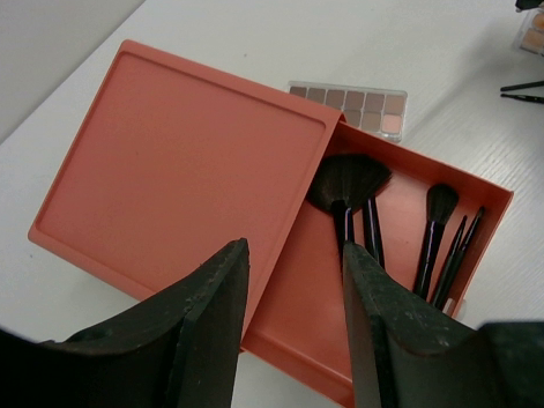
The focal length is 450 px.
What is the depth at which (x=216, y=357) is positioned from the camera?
10.4cm

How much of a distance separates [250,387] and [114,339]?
415 millimetres

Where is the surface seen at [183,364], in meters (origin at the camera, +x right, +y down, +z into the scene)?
(-0.015, 0.027, 0.079)

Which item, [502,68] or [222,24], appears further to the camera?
[222,24]

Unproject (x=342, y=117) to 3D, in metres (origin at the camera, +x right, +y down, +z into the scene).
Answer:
(0.053, -0.065, 0.332)

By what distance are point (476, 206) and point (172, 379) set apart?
1.105 feet

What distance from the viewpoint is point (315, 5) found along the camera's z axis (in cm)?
50.6

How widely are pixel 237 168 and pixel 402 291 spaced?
251mm

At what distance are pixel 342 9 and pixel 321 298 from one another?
0.322 m

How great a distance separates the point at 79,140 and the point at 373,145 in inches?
9.39

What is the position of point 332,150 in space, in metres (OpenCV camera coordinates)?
(0.051, -0.045, 0.380)

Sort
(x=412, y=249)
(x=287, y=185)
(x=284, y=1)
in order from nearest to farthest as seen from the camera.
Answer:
(x=287, y=185), (x=412, y=249), (x=284, y=1)

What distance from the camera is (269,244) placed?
322 mm

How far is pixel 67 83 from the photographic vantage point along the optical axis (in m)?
0.583

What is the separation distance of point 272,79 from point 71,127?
25.7 centimetres

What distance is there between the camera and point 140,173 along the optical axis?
14.24 inches

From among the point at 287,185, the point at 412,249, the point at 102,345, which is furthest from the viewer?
the point at 412,249

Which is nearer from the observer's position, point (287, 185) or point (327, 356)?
point (287, 185)

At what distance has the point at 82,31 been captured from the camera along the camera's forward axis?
551mm

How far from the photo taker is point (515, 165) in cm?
41.5

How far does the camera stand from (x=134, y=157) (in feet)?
1.201

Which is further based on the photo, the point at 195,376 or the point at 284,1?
the point at 284,1

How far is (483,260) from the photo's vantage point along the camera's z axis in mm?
412
